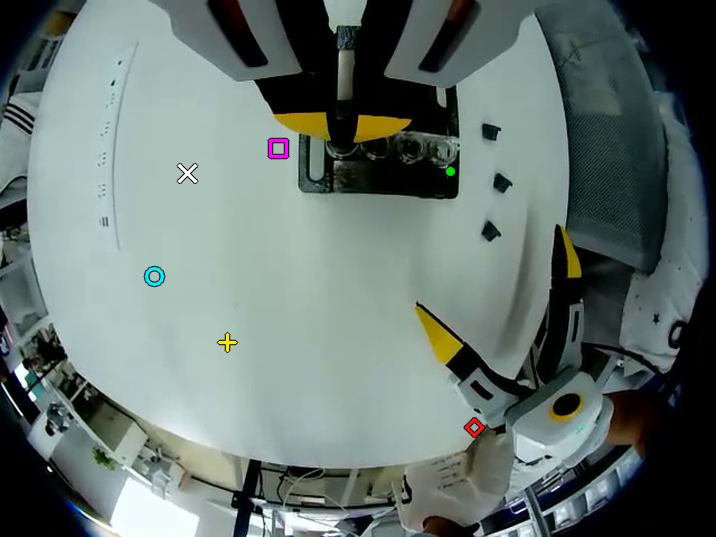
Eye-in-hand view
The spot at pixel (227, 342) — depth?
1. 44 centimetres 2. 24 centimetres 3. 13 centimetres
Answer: 2
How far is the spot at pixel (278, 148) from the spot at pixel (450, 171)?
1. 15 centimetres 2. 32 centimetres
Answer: 1
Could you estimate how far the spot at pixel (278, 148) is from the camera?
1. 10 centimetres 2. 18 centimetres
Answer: 2
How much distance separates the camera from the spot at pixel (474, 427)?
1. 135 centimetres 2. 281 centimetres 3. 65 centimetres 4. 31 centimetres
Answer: 4
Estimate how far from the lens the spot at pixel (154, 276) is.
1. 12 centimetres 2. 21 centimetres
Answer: 2
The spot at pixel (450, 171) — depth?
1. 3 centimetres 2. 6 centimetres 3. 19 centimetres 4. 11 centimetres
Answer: 3
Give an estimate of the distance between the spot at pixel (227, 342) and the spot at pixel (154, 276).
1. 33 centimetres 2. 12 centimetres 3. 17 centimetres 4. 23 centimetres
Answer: 2
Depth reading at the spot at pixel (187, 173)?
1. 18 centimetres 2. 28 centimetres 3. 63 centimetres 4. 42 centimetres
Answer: 1
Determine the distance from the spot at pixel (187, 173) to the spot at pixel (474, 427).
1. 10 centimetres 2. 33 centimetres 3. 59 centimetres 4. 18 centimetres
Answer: 3
